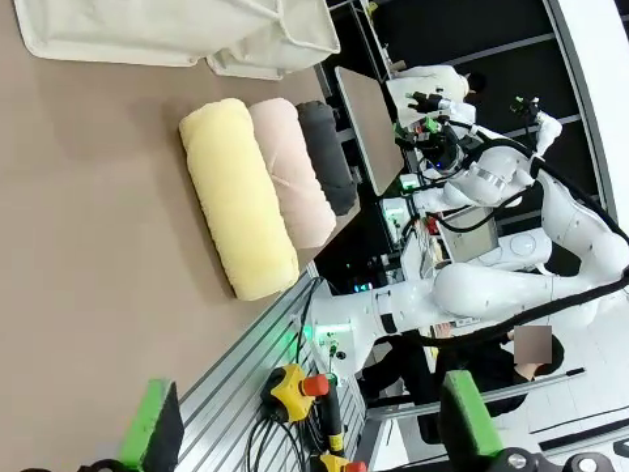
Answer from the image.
Camera-to-yellow towel at (237, 198) range?
[A] 47.7 cm
[B] 12.9 cm
[C] 6.7 cm
[D] 24.8 cm

A

How far are the yellow towel at (237, 198) and the spot at (86, 260) from each other?
[A] 39.8 cm
[B] 18.2 cm
[C] 8.4 cm
[D] 86.9 cm

B

Camera-to-spot at (86, 260) range?
[A] 63.1 cm
[B] 33.2 cm

B

The spot at (497, 45) is how far from the camera?
[A] 422.0 cm
[B] 927.3 cm
[C] 192.1 cm
[D] 87.4 cm

A

Is the spot at (348, 377) or the spot at (319, 467) the nearer one?
[A] the spot at (319, 467)
[B] the spot at (348, 377)

A

